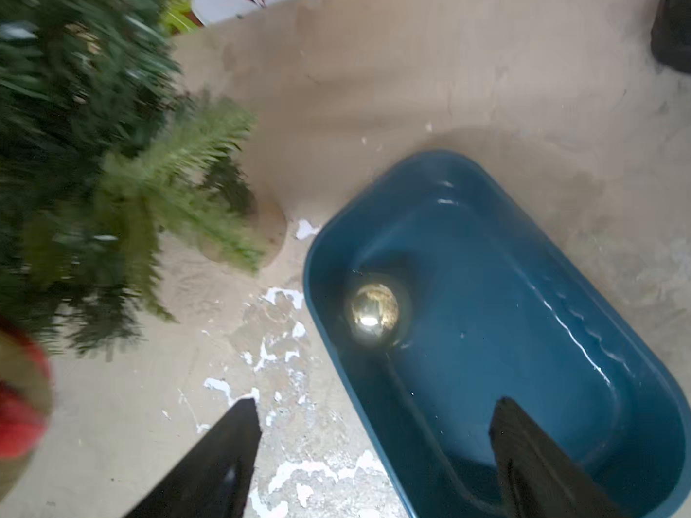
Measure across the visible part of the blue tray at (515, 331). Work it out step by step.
True size ≈ 16.4 cm
Opposite edges: (386, 468), (592, 286)
Size in the image = √((592 - 386)² + (468 - 286)²) = 275 px
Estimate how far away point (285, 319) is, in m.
0.34
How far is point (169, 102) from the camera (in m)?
0.17
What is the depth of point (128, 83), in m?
0.16
